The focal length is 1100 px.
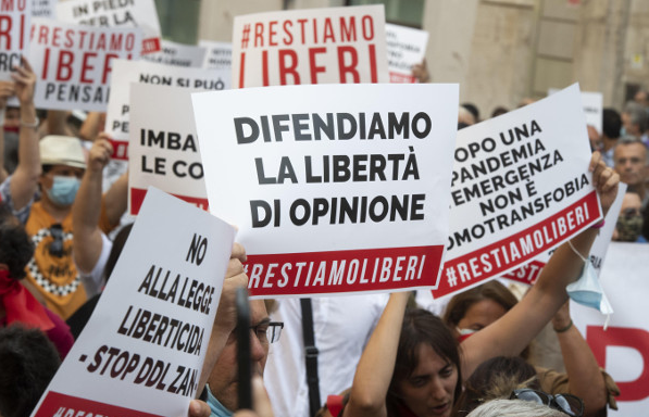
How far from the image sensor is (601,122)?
10.8m

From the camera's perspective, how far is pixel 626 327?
4.98 meters

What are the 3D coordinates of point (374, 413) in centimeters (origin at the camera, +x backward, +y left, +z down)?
(-346, -16, 64)

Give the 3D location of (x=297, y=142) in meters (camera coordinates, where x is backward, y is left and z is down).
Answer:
(-3.10, 0.08, -0.18)

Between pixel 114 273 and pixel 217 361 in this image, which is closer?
pixel 114 273

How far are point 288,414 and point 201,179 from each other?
1061mm

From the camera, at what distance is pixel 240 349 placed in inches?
47.7

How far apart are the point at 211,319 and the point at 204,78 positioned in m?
3.54

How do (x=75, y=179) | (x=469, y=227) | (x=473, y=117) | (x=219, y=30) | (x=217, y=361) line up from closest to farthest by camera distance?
(x=217, y=361) < (x=469, y=227) < (x=75, y=179) < (x=473, y=117) < (x=219, y=30)

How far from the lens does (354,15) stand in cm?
476

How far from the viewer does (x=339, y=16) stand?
4734 mm

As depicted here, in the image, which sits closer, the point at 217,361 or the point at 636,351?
the point at 217,361

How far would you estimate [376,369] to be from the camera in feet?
11.5

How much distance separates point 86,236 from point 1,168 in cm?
211

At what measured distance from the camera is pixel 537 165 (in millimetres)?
4062

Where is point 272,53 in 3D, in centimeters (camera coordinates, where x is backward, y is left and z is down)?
(-470, 22, -66)

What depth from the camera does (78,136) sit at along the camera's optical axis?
30.4 ft

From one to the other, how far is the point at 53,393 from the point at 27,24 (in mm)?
5194

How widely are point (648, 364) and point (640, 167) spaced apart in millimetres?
3714

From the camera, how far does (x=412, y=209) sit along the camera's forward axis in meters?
3.27

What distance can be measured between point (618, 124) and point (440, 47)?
5.66 m

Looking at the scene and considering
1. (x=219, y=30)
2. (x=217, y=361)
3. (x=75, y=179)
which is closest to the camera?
(x=217, y=361)

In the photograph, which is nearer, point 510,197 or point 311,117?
point 311,117
